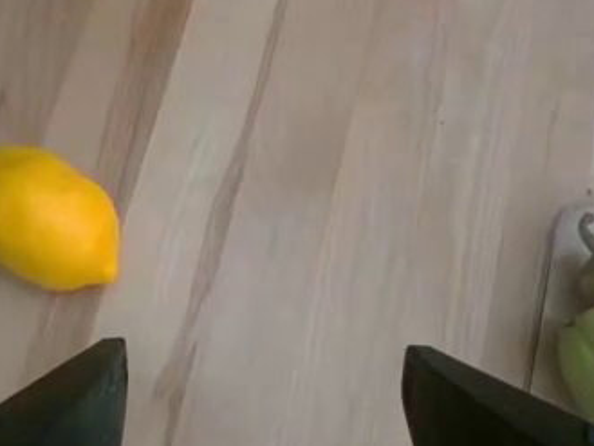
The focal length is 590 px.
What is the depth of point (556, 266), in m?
0.308
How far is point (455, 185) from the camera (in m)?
0.306
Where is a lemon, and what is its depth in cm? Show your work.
Pixel: (44, 217)
Endpoints: (43, 150), (43, 286)
Size in the image = 286 - 150 = 136 px
Physical size ≈ 5.3 cm
Distance = focal length × physical size / size in the image = 590 × 5.3 / 136 = 23.0 cm
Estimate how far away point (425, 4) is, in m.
0.323
